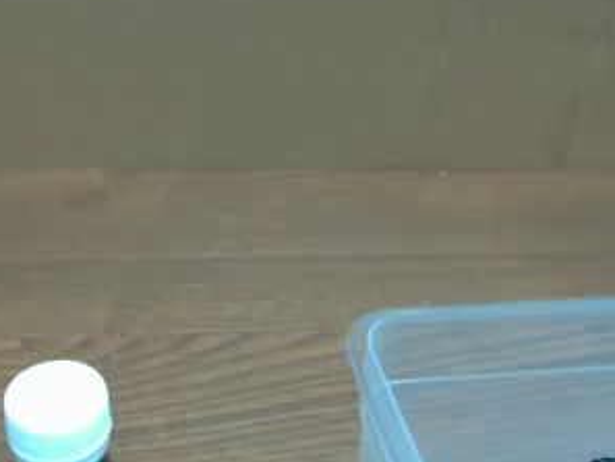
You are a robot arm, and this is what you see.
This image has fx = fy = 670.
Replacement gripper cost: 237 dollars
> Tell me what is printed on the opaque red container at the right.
The container at the right is clear with a bluish tint, not opaque red, and no printing is visible on it.
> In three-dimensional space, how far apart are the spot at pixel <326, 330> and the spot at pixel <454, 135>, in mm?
That's roughly 297 mm.
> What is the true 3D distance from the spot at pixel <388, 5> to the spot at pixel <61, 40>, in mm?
Around 269 mm, point to point.
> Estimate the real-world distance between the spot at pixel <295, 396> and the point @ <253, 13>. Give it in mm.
That's roughly 330 mm.
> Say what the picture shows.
A clear plastic container and a round white cap-like object are seen against a brown wood-grain surface.
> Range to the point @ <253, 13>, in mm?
Somewhere near 549 mm.
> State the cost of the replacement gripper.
237 dollars
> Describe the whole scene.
A clear plastic container with a bluish tint sits at the lower right, cut off by the edge of the photo. At the lower left is a round white object that looks like a cap or lid, with a pale blue-green tint on its lower part. Both are in front of a brown wood-grain surface, with a plain grayish-brown area across the top.
